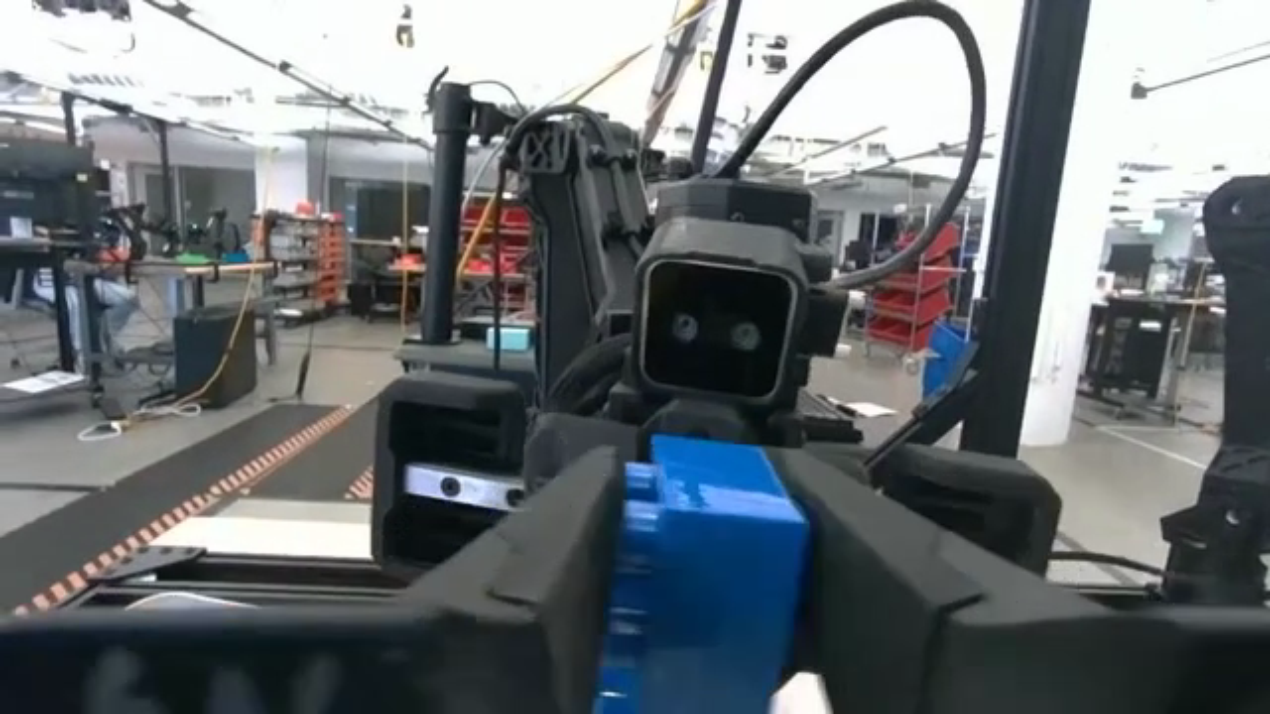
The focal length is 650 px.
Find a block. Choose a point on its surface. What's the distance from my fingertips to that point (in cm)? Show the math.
Where the fingertips would meet: pixel (700, 475), depth ≈ 11.0 cm
Block: pixel (707, 566), depth ≈ 8.8 cm
Forward = object depth − fingertip depth = 8.8 − 11.0 = -2.2 cm
Right of the fingertips ≈ -0.1 cm
Down from the fingertips ≈ 0.9 cm
Total distance = √(forward² + right² + down²) = √((-2.2)² + (-0.1)² + 0.9²) = 2.4 cm
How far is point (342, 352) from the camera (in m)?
5.20
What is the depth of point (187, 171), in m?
5.24
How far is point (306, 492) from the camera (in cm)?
273.4
